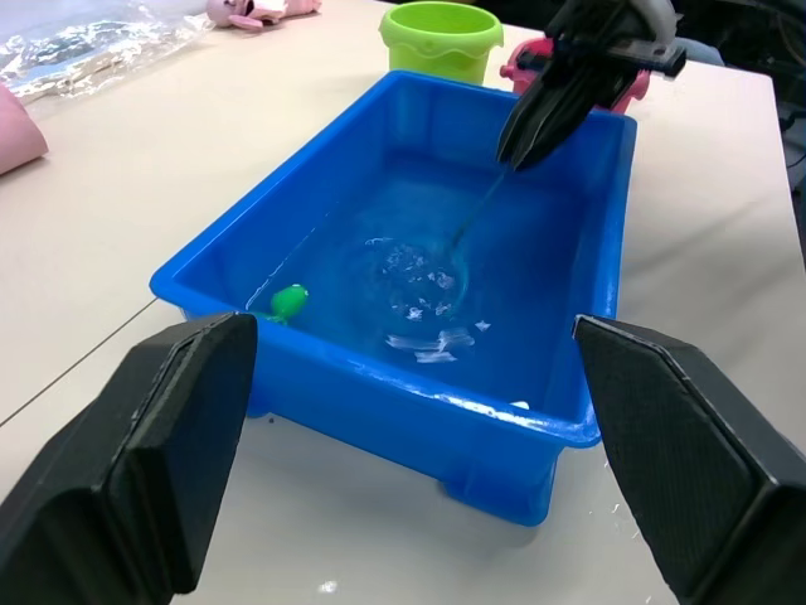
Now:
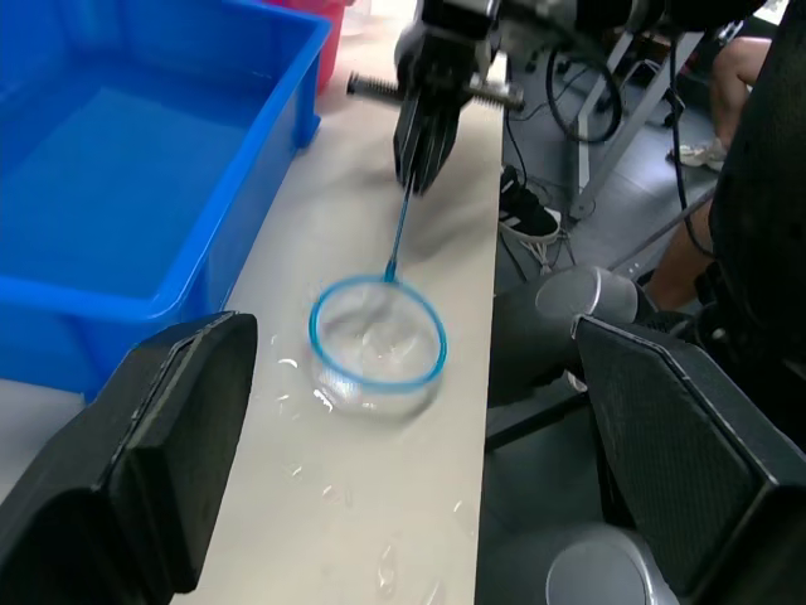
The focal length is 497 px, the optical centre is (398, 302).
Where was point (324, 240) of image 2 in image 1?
hidden
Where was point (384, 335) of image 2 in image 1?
hidden
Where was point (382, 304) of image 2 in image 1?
hidden
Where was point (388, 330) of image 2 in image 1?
hidden
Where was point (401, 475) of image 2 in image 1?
out of view
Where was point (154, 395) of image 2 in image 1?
on the gripper
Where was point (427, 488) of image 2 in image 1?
out of view
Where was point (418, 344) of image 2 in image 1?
hidden
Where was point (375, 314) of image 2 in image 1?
hidden
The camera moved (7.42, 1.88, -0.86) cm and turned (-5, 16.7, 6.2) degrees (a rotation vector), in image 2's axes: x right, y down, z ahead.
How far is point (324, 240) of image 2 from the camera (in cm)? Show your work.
Same point in image 1: hidden, so can't triangulate
Estimated depth ≈ 31.3 cm
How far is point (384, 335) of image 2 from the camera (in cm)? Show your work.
Same point in image 1: hidden, so can't triangulate
Estimated depth ≈ 27.7 cm
